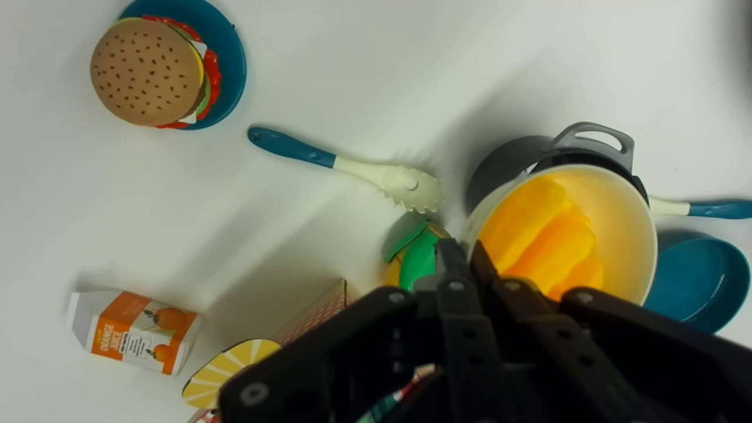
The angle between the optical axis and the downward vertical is 20°.
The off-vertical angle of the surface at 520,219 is 55°.
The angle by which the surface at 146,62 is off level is 15°.
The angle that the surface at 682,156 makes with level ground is 0°.
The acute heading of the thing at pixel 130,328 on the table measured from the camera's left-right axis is 21°.
